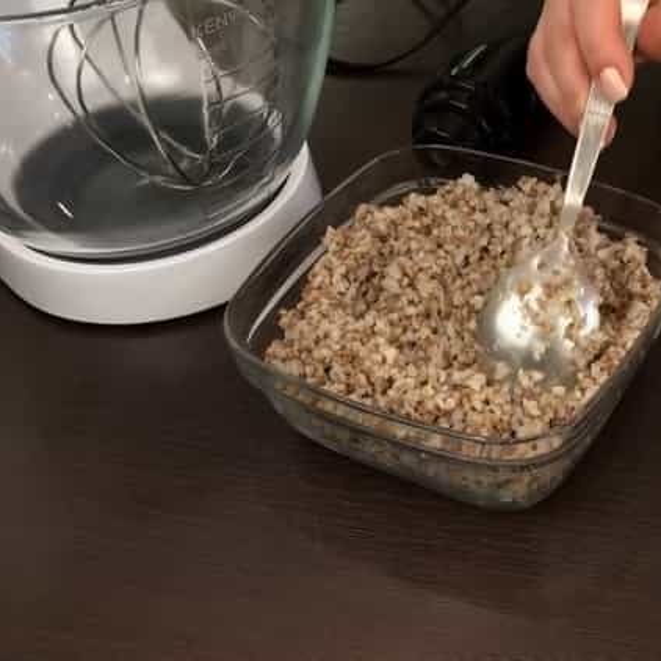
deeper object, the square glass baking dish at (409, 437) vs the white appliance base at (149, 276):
white appliance base
